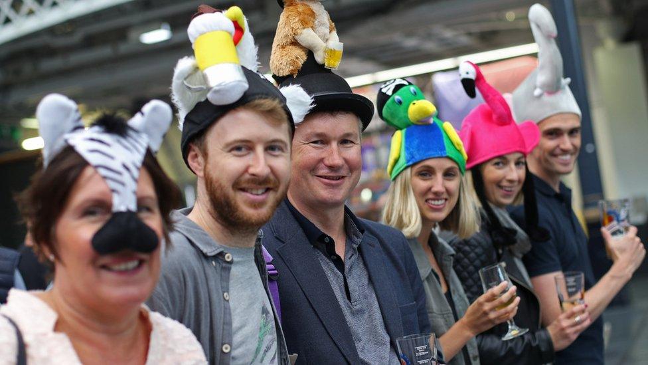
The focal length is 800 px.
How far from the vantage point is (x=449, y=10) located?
35.8 feet

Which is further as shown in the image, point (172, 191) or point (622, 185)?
point (622, 185)

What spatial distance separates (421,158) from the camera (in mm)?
3072

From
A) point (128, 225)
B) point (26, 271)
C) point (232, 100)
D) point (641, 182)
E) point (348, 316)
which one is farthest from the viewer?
point (641, 182)

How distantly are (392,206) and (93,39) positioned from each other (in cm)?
1235

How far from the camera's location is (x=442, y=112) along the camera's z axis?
4504 millimetres

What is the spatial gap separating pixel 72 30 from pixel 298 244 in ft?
37.0

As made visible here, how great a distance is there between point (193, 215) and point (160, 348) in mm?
544

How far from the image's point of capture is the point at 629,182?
13.5m

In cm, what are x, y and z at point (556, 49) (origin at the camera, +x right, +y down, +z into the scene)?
(113, -65, 387)

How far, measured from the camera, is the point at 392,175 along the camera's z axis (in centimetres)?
321

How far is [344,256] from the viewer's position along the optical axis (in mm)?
2588

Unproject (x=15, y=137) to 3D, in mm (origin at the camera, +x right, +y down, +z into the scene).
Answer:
(-7035, -1015, 18156)

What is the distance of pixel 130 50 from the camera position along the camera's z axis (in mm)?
13516

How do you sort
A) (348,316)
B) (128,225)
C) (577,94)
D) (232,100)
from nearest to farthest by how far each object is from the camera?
(128,225) < (232,100) < (348,316) < (577,94)

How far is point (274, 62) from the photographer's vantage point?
2637 mm

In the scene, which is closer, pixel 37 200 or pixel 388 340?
pixel 37 200

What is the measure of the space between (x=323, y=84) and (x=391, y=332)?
81cm

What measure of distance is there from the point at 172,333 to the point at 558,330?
7.03 ft

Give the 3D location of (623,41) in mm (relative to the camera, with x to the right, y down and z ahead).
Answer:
(5532, -2597, 14688)

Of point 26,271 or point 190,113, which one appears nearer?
point 190,113

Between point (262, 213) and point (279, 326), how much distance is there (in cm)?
31

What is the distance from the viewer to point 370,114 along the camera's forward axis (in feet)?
8.89
